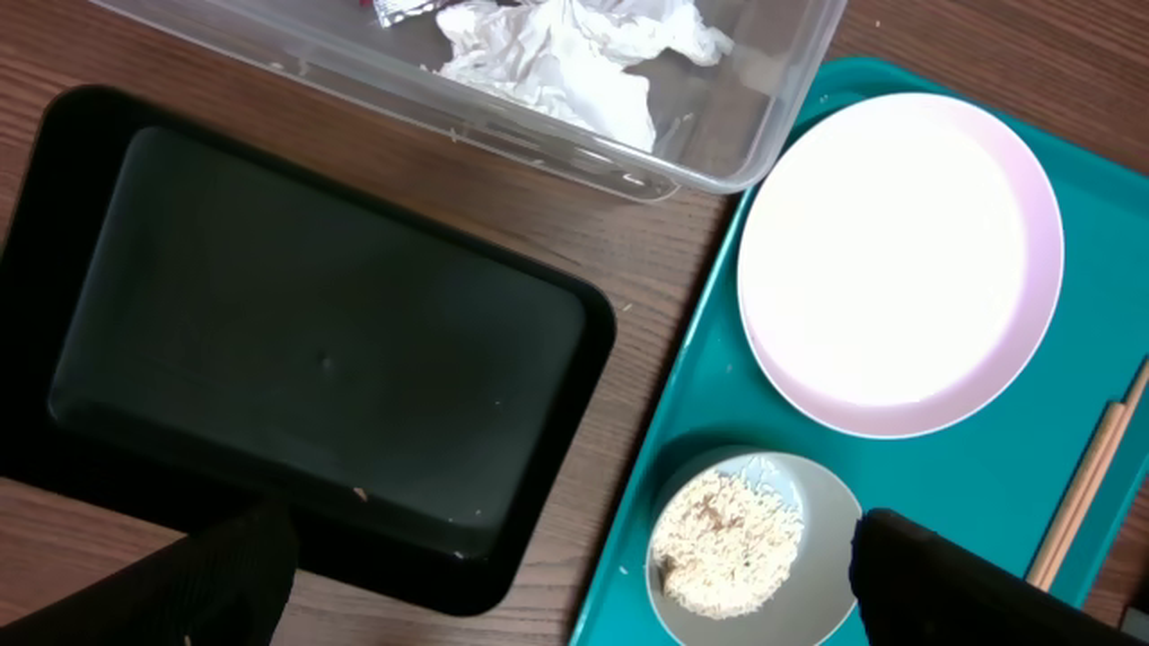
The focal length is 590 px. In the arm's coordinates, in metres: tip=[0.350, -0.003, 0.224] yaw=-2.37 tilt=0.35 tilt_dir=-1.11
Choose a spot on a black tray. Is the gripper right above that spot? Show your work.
Black tray: at (277, 343)
Where the gripper would land: (529, 335)
Gap right in the picture ≈ -0.134 m
Gap up in the picture ≈ -0.003 m
Picture right, in the arm's axes = (cos(yaw), sin(yaw)) = (cos(-2.37), sin(-2.37)) = (-0.717, -0.697)
Picture up, in the arm's axes = (-sin(yaw), cos(yaw)) = (0.697, -0.717)
Move = gap right × picture right + gap up × picture up = -0.134 × (-0.717, -0.697) + (-0.003) × (0.697, -0.717) = (0.094, 0.096) m
New position = tip + move = (0.350, -0.003) + (0.094, 0.096) = (0.444, 0.093) m
Distance to move = √(0.094² + 0.096²) = 0.134 m
Lined up (within 0.02 m)? 0.134 ≥ 0.02, so no
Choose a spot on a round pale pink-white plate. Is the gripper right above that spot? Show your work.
Round pale pink-white plate: at (903, 250)
Where the gripper would land: (529, 335)
Gap right in the picture ≈ 0.211 m
Gap up in the picture ≈ 0.048 m
Picture right, in the arm's axes = (cos(yaw), sin(yaw)) = (cos(-2.37), sin(-2.37)) = (-0.717, -0.697)
Picture up, in the arm's axes = (-sin(yaw), cos(yaw)) = (0.697, -0.717)
Move = gap right × picture right + gap up × picture up = 0.211 × (-0.717, -0.697) + 0.048 × (0.697, -0.717) = (-0.118, -0.181) m
New position = tip + move = (0.350, -0.003) + (-0.118, -0.181) = (0.232, -0.184) m
Distance to move = √((-0.118)² + (-0.181)²) = 0.216 m
Lined up (within 0.02 m)? 0.216 ≥ 0.02, so no
